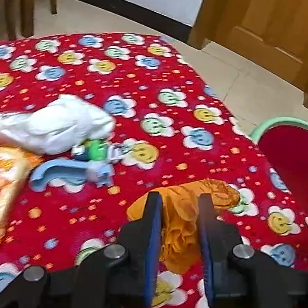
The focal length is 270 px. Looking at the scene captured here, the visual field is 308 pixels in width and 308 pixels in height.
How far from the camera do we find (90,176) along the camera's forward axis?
9.08 inches

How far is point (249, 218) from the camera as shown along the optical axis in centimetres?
24.3

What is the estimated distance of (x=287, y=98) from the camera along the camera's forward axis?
1533mm

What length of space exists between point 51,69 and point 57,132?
0.15 metres

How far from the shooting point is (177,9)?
155.3cm

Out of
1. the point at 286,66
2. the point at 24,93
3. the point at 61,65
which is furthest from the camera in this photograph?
the point at 286,66

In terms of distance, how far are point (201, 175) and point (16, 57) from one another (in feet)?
0.98

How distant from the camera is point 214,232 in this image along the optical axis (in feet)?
0.29

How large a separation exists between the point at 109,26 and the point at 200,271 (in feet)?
5.68

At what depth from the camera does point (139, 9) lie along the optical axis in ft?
5.44

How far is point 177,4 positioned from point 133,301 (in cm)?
177.5

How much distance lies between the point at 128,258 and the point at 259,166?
24.8 centimetres

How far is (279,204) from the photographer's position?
0.852ft

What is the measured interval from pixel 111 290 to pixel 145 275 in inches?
0.44

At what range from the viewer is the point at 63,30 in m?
1.48

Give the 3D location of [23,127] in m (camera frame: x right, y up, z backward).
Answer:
(-0.117, 0.021, -0.220)

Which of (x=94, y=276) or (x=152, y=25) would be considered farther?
(x=152, y=25)

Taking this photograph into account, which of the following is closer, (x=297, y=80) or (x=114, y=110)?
(x=114, y=110)

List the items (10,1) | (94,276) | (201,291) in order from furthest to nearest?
(10,1) > (201,291) > (94,276)

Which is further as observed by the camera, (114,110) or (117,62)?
(117,62)

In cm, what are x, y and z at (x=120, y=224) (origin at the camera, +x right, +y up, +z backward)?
(-2.8, -5.8, -21.6)

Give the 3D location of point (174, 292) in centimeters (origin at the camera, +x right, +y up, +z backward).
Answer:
(1.3, -10.6, -18.5)

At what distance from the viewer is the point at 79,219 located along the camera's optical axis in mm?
212
